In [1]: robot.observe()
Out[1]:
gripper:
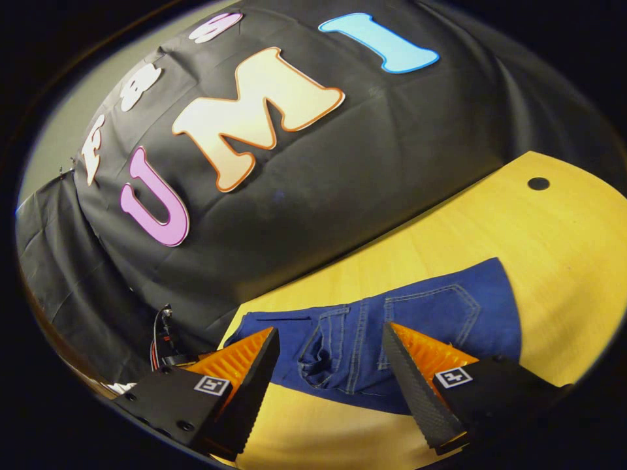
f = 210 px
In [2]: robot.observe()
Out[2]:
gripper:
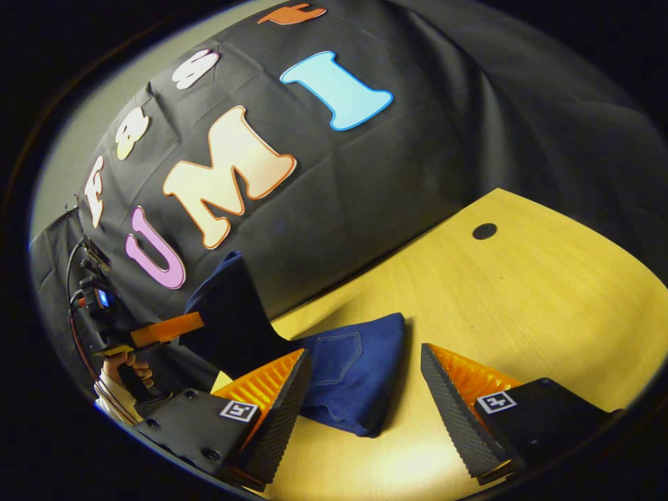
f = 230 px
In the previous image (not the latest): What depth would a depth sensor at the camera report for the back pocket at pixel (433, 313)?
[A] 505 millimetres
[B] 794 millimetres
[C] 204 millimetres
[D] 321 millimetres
[C] 204 millimetres
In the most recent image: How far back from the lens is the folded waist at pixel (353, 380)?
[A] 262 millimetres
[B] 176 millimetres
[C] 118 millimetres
[A] 262 millimetres
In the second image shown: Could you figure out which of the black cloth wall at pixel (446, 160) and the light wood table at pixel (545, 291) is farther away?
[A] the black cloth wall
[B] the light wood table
[A] the black cloth wall
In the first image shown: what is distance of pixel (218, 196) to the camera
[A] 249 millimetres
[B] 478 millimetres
[B] 478 millimetres
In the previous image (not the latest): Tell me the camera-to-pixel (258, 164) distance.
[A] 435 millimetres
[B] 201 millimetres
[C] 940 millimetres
[A] 435 millimetres
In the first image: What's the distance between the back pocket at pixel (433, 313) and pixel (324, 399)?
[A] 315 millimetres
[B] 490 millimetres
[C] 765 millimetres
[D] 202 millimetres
[D] 202 millimetres
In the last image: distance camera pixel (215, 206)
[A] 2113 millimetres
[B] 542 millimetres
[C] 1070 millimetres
[B] 542 millimetres
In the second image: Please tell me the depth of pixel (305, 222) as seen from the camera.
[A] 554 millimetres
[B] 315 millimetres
[A] 554 millimetres
